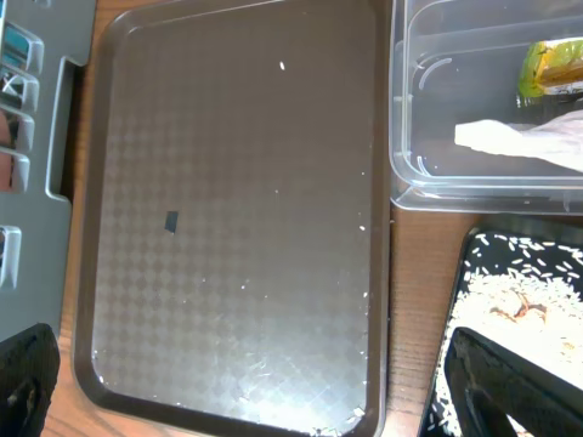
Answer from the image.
How far must the fingertips go to be at the black tray at (469,279)? Give it in cm.
Answer:
It measures 25.3 cm.
fingertips—the snack wrapper at (578,63) distance? Give it in cm.
Answer:
approx 30.0 cm
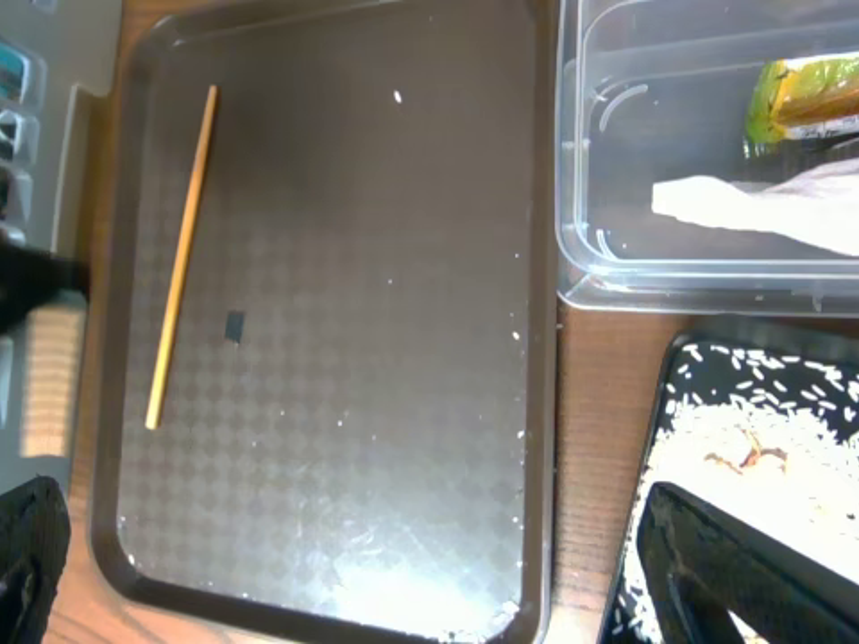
How far must the fingertips go to be at the wrapper at (827,93)? Give it in cm.
Answer:
It measures 29.9 cm.
